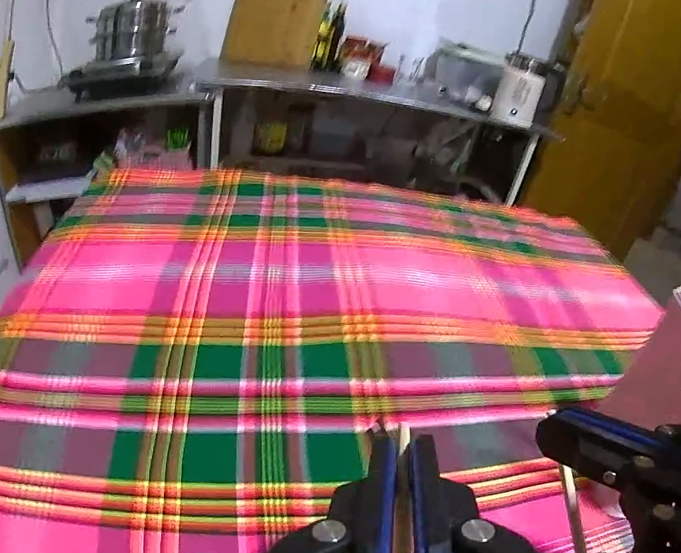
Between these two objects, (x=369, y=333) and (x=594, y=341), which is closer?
(x=369, y=333)

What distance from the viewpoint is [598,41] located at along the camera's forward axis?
3.629 feet

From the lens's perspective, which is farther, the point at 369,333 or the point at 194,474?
the point at 369,333

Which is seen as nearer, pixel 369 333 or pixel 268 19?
pixel 369 333

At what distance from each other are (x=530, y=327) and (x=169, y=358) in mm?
315

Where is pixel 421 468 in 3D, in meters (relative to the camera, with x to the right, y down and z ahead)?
(0.020, 0.048, 0.096)

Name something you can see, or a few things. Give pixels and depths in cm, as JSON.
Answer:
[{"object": "plaid cloth", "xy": [243, 362], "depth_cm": 28.4}]

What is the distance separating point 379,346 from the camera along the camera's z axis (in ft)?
1.02

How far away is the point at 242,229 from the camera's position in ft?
1.41

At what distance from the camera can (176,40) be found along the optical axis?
1.25 metres

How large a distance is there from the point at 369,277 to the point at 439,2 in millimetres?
1433

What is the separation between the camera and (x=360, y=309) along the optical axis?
34.3cm

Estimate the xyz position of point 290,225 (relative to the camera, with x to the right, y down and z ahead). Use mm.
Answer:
(-55, -55, 448)

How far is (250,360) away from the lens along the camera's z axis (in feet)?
0.94

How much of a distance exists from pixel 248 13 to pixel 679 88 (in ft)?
5.61

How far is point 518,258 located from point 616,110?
4.298ft

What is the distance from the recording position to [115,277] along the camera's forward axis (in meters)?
0.34

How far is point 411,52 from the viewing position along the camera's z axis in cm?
141.6
